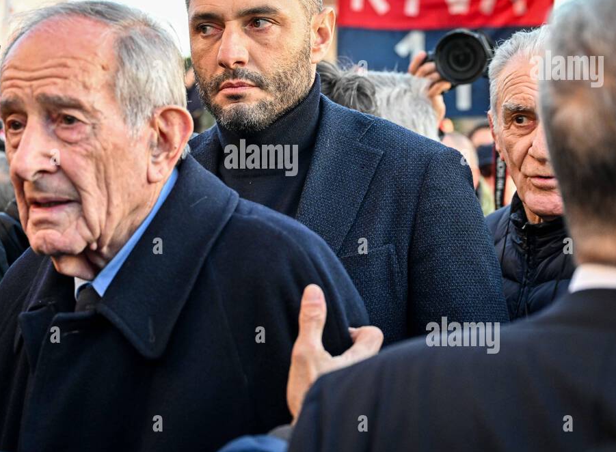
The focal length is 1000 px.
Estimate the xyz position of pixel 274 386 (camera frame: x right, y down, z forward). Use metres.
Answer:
(-0.07, 0.32, 2.01)

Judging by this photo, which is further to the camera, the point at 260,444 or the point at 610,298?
the point at 260,444

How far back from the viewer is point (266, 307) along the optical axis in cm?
201

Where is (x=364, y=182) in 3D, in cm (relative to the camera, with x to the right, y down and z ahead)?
(16, -12, 281)

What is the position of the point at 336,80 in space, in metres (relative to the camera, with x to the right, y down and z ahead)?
(0.11, -0.56, 3.82)

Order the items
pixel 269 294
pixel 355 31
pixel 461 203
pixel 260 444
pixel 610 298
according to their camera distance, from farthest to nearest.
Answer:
pixel 355 31, pixel 461 203, pixel 269 294, pixel 260 444, pixel 610 298

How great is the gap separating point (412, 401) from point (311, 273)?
2.29 feet

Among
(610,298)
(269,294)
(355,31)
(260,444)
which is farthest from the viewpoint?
(355,31)

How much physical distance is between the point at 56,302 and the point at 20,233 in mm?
2128

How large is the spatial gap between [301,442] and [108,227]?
0.80 m

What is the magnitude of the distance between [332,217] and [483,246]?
41 centimetres

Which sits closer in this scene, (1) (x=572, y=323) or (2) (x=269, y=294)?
(1) (x=572, y=323)

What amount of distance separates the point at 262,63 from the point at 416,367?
1.77 m

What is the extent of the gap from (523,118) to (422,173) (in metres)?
0.60

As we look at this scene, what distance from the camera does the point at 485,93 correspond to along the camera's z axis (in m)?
5.98

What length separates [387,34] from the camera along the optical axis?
22.4 feet

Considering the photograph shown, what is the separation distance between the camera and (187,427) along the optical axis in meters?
1.93

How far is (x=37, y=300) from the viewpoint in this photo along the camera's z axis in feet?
7.19

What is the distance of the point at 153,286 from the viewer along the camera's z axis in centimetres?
203

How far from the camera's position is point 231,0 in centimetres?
302

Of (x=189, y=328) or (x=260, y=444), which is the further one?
(x=189, y=328)

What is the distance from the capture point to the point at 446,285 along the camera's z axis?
265cm

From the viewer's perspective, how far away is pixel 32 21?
210 cm
